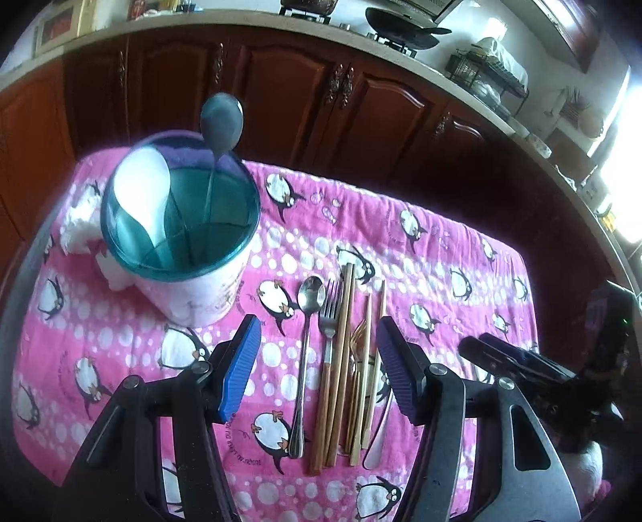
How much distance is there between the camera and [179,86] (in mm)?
602

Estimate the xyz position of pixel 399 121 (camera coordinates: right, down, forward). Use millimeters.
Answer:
(308, -530, 786)

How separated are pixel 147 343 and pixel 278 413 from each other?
0.141 metres

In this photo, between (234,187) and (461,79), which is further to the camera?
(461,79)

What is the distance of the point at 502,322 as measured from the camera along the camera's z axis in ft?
1.140

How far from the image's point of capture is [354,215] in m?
0.326

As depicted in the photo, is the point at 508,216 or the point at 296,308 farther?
the point at 508,216

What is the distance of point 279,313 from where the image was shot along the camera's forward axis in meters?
0.254

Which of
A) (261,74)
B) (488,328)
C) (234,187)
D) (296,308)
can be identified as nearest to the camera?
(234,187)

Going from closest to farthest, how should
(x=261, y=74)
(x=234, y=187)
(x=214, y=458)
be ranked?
(x=214, y=458)
(x=234, y=187)
(x=261, y=74)

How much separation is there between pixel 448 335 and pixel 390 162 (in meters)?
0.832

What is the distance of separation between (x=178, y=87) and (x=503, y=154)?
4.444 feet

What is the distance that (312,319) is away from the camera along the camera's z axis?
0.261 meters

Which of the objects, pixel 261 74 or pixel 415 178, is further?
pixel 415 178

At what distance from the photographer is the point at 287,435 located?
0.181 metres

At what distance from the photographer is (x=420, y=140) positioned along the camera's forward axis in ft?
2.775

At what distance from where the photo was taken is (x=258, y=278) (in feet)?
0.884

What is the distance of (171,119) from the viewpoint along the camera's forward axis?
69.8 centimetres

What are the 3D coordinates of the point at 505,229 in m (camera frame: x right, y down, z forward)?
(0.807, -0.142, 0.833)

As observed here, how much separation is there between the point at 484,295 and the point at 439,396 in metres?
0.396

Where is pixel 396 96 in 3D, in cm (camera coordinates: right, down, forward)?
(28.0, -59.0, 70.5)

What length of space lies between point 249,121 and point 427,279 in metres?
0.795

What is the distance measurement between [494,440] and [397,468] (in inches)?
8.03
